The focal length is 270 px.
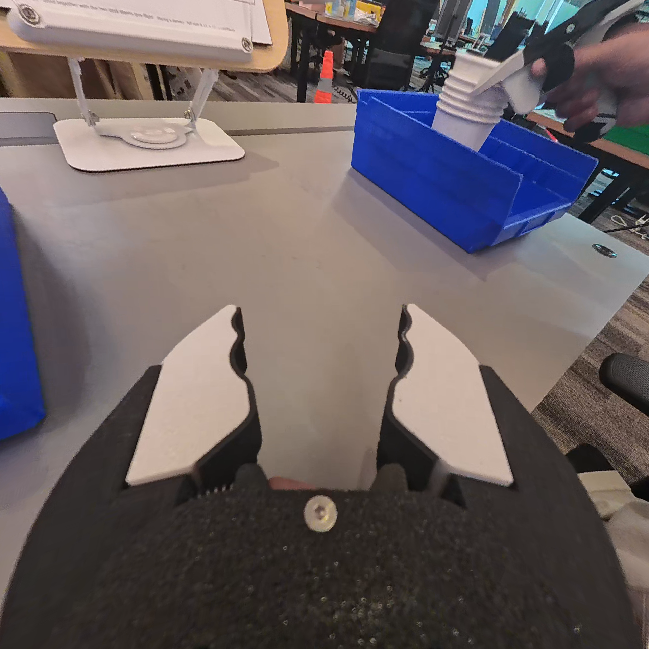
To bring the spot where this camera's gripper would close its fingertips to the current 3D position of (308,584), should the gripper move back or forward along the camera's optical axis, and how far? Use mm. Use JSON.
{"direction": "back", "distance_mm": 102}

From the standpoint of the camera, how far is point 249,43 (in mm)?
314

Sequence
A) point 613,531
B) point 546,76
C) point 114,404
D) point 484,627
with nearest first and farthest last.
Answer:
1. point 484,627
2. point 114,404
3. point 613,531
4. point 546,76

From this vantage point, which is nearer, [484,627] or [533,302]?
[484,627]

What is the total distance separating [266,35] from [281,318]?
36.3 centimetres

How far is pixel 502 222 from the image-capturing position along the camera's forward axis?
30.7 centimetres

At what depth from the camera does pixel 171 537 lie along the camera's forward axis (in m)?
0.046

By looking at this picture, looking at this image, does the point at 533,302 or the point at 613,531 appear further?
the point at 533,302

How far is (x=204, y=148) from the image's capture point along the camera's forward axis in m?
0.417

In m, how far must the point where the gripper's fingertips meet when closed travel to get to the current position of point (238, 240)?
0.197

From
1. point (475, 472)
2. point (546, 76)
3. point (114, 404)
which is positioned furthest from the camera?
point (546, 76)

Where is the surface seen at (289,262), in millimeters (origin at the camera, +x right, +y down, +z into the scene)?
(-37, -66, 289)

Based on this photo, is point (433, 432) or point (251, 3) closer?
point (433, 432)

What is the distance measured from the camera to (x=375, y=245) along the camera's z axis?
336 millimetres

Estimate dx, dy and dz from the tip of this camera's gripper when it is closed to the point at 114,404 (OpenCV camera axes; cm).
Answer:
(-13.2, 6.0, 3.0)

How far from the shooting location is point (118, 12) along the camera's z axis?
254mm

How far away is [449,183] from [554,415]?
121.1 centimetres

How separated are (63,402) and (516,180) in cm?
42.1

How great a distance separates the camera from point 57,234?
258mm

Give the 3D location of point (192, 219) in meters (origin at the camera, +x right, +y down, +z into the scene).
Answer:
(-0.149, -0.118, 0.307)

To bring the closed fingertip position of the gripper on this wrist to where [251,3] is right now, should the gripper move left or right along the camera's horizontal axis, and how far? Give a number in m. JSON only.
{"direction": "left", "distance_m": 0.084}

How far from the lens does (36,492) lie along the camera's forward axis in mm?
140

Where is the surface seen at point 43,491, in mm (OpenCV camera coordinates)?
(-146, 86, 141)

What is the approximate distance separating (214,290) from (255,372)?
9.3 cm

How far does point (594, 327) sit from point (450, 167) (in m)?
0.246

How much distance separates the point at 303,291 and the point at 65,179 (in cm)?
31.4

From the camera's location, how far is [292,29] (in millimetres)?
3257
